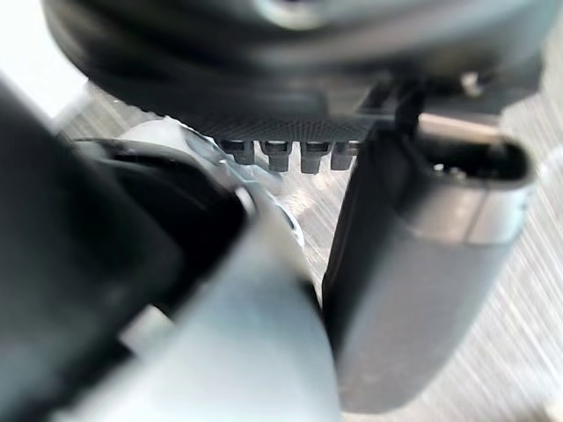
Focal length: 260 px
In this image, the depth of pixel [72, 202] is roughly 5.3 centimetres.
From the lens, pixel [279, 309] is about 6.2 centimetres away.
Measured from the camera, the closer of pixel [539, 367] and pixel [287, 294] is pixel [287, 294].
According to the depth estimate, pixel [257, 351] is 5.5 centimetres from the camera.
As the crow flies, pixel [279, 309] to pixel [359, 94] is 4.9 centimetres.
